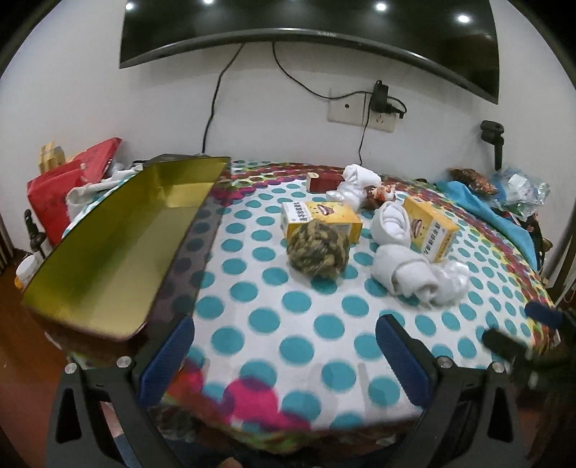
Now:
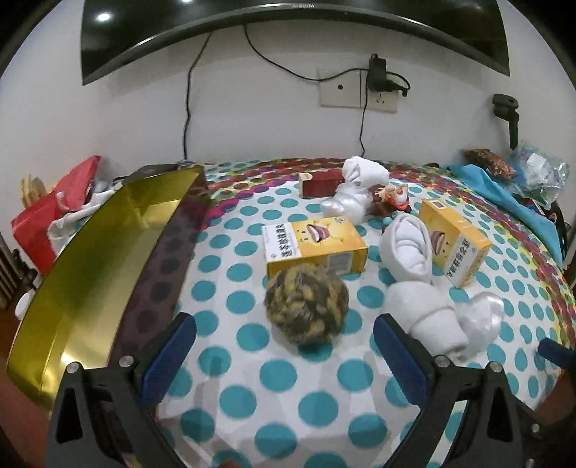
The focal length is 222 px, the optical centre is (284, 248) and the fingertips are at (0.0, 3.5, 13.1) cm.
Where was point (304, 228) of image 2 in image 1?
[315, 206]
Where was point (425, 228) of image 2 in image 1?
[406, 213]
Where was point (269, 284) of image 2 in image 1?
[293, 233]
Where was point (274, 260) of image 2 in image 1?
[294, 222]
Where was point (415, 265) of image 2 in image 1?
[397, 234]
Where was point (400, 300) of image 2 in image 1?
[386, 253]
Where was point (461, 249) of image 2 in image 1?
[434, 230]
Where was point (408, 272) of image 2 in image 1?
[392, 238]
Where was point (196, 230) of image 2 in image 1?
[222, 206]
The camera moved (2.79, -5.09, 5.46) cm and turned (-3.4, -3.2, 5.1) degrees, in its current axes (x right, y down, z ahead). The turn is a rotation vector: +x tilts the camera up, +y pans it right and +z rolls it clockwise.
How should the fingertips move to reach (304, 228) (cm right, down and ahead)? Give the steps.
In image 1: (315, 206)
Lens distortion: small
With the camera's turn undone = (315, 206) rotated by (3.4, 3.2, -5.1) degrees = (324, 189)
Parallax in y = 189 − 228 = -39 px
Pixels from centre = 189 − 248 = -59 px
Depth = (focal length × move down − pixels from centre × move ahead) / parallax = (222 × (-5.09) − (-59) × 5.46) / (-39) = (-1129.98 − (-322.14)) / (-39) = -807.84 / (-39) = 20.7 cm
Right of the camera = (x − centre x) × depth / focal length = (304 − 284) × 20.7 / 222 = 1.9 cm
Down from the camera = (y − centre y) × depth / focal length = (228 − 248) × 20.7 / 222 = -1.9 cm
Offset = (right, down, depth) − fingertips = (1.9, -1.9, 20.7) − (0.0, 3.5, 13.1) = (1.9, -5.4, 7.6) cm
Is that point where the fingertips would close? no
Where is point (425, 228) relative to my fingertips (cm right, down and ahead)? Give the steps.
In image 1: (406, 213)
Lens distortion: too large to triangulate
Depth ≈ 16.2 cm
Right of the camera ≈ 12.2 cm
Down from the camera ≈ -1.7 cm
Offset = (right, down, depth) − fingertips = (12.2, -1.7, 16.2) − (0.0, 3.5, 13.1) = (12.2, -5.2, 3.1) cm
Is that point where the fingertips would close? no
